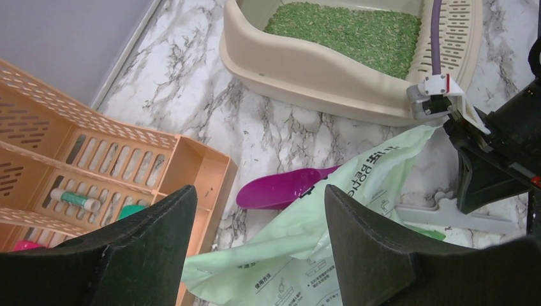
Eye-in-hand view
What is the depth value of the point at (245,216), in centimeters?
The camera sees the point at (245,216) at a depth of 41.8 cm.
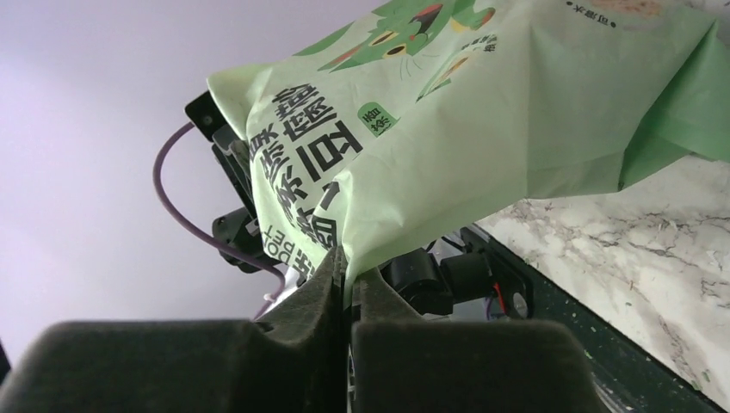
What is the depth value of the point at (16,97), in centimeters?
The camera sees the point at (16,97) at a depth of 63.3 cm.
